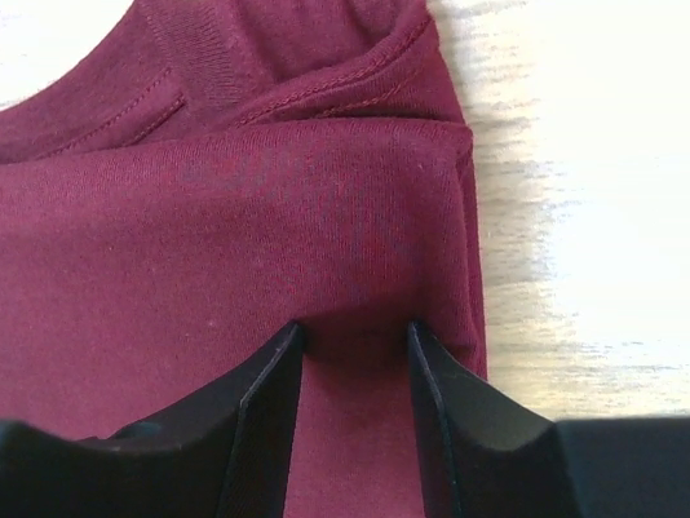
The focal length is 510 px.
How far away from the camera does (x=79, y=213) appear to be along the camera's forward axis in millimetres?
159

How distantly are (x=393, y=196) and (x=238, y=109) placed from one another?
0.163 feet

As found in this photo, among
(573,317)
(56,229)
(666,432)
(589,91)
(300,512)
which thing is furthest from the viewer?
(300,512)

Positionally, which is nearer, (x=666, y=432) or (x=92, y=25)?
(x=666, y=432)

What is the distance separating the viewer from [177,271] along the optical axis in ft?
0.528

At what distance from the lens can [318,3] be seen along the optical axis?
12.8cm

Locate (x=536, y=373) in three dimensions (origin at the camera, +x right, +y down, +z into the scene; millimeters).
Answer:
(58, 35, 149)

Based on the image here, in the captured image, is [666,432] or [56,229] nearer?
[666,432]

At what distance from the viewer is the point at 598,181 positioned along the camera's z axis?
0.126 metres

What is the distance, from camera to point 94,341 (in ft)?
0.594

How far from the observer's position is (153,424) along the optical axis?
0.079 metres

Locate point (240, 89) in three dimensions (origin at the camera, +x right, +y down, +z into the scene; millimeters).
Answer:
(-28, -46, 140)

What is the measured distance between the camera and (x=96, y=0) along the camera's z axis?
0.146 meters

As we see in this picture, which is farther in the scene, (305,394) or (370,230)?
(305,394)

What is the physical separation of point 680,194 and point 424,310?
0.072 m

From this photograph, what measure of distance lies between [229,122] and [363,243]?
0.051 m

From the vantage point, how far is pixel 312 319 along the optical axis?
6.01 inches

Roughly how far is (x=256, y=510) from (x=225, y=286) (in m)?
0.080

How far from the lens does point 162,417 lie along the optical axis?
0.083 meters

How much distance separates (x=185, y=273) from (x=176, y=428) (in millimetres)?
90

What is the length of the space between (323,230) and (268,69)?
0.149ft

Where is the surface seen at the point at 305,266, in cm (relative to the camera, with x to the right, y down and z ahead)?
(-1.1, 0.2, 14.6)

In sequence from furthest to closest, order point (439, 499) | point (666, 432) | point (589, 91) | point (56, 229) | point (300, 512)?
1. point (300, 512)
2. point (56, 229)
3. point (589, 91)
4. point (439, 499)
5. point (666, 432)
